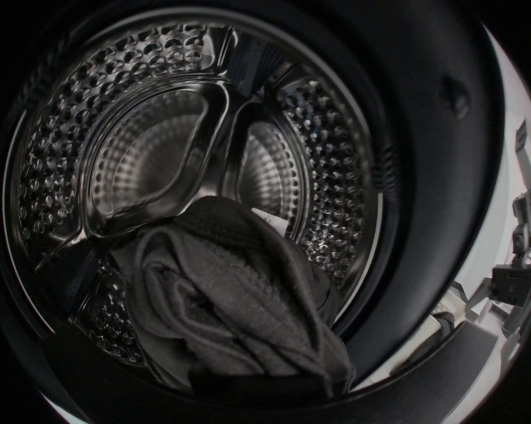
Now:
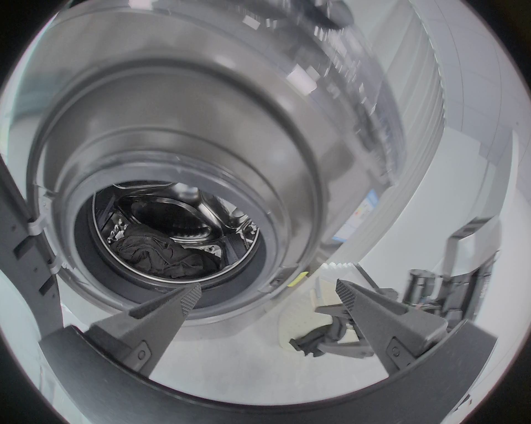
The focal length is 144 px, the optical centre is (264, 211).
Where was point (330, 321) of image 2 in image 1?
[436, 326]
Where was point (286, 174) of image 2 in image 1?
out of view
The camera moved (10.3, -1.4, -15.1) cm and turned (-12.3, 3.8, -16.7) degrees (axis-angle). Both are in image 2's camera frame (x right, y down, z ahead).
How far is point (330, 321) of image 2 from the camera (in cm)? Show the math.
Match in image 1: (436, 326)
Lens distortion: too large to triangulate
Estimated depth ≈ 39.2 cm
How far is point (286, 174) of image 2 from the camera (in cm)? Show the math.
Match in image 1: out of view, so can't triangulate
Estimated depth ≈ 14.3 cm
